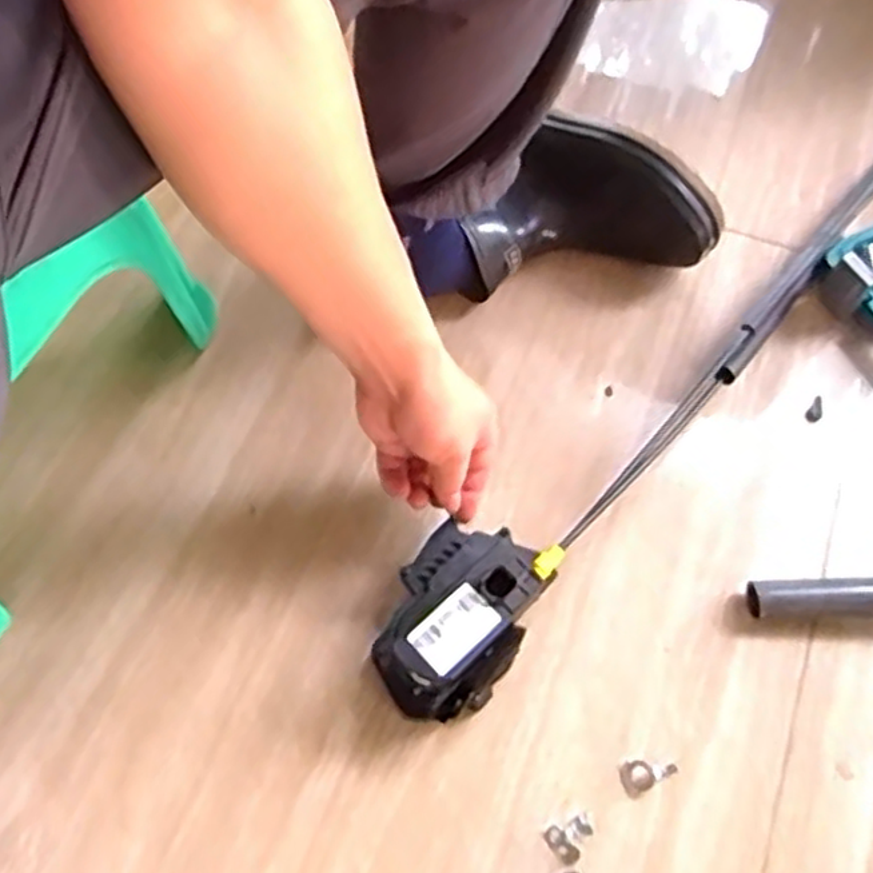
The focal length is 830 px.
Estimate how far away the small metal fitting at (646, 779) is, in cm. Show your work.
Endpoints: (626, 793), (675, 764)
Actual span ≈ 3.6 cm
Span in the image = √((675 - 626)² + (793 - 764)²) = 57 px
Depth = focal length × actual span / span in the image = 830 × 3.6 / 57 = 52.4 cm
